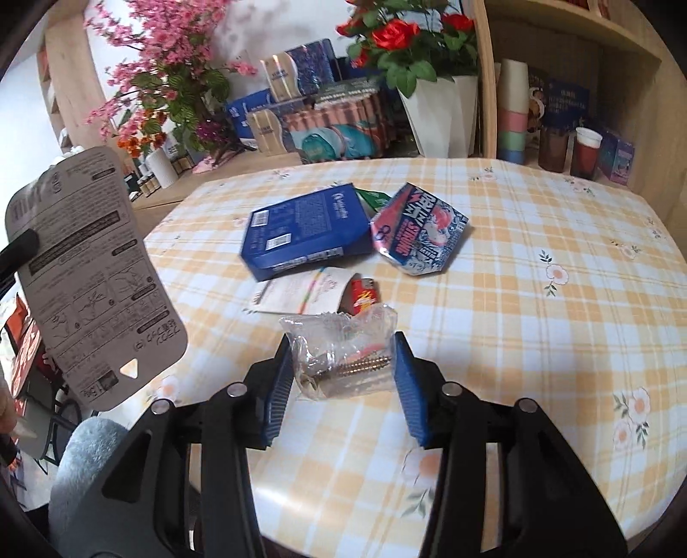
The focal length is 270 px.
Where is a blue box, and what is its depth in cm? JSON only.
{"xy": [301, 231], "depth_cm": 29.7}
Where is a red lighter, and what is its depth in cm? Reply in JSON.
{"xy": [363, 296], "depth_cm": 24.9}
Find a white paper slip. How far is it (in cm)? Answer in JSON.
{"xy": [301, 294], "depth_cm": 26.0}
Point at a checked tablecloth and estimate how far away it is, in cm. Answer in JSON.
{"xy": [537, 326], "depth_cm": 19.2}
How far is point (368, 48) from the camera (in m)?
0.342
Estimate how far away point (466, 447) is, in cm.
5.1
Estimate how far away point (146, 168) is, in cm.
119.5
